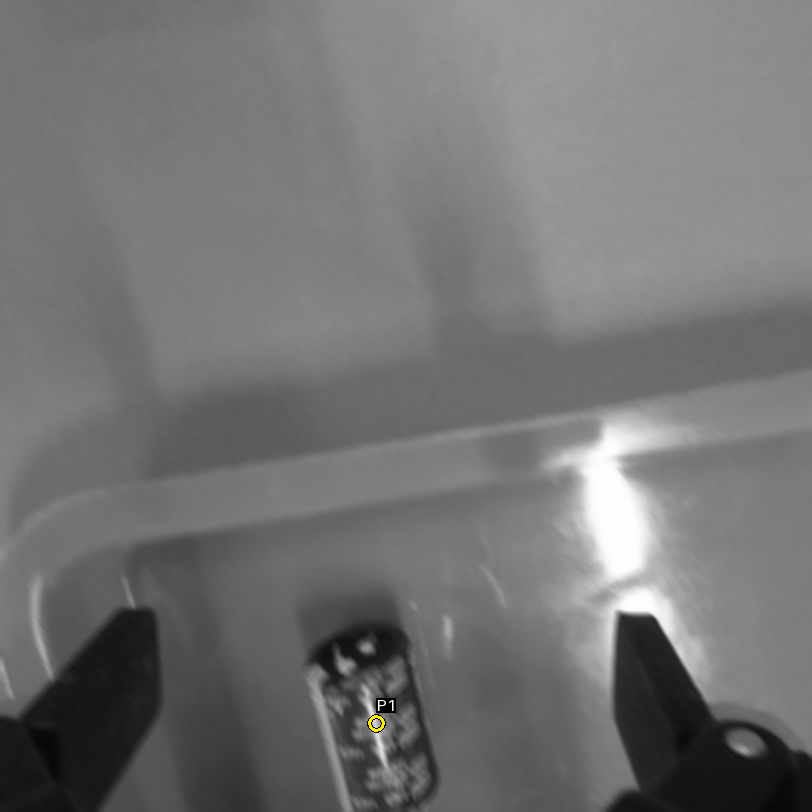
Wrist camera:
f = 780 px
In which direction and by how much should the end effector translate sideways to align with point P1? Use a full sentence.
Laterally, point P1 lies away from the gripper tips by 0.6 cm to the left.
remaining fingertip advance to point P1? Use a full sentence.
In the pointing direction, the distance still to close between the jaws and point P1 is 3.9 cm.
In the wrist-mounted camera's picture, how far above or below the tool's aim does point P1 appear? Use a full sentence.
Relative to where the jaws point in the wrist view, point P1 is 3.8 cm down.
